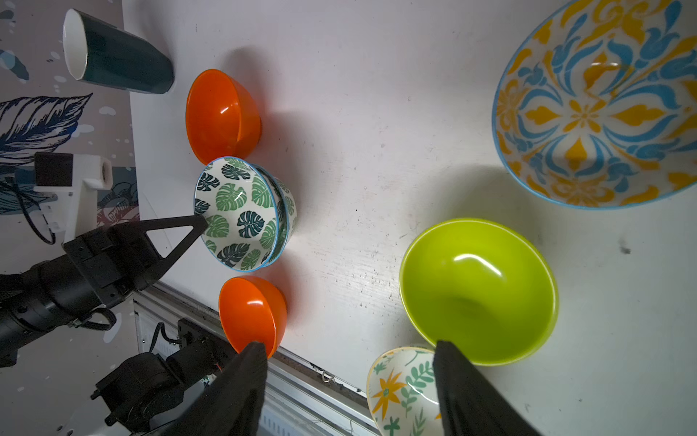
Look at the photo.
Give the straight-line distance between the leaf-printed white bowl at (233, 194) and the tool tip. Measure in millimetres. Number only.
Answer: 258
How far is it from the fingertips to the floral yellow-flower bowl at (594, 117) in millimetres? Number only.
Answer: 234
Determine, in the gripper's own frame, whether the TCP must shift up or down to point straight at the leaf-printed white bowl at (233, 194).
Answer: down
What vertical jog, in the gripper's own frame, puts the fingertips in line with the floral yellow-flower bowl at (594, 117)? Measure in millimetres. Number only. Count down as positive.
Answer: -68
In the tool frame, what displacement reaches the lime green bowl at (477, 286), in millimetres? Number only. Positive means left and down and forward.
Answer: -119, 69, 115
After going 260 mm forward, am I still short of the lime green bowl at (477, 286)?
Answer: No.
